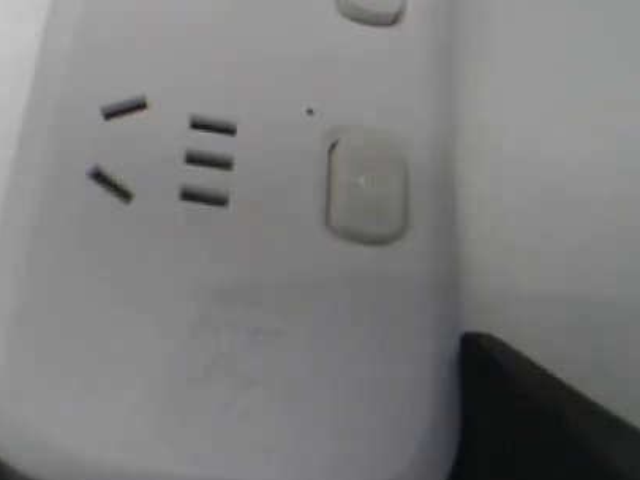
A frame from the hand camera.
how far up or down should you move the gripper, in its own frame, to line up on the power strip at pixel [217, 329], in cm? Format: JSON Positive means down.
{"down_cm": -2.4}
Tell me the distance from the viewpoint to the power strip at pixel [217, 329]. (in cm) Format: JSON
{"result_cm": 9.8}
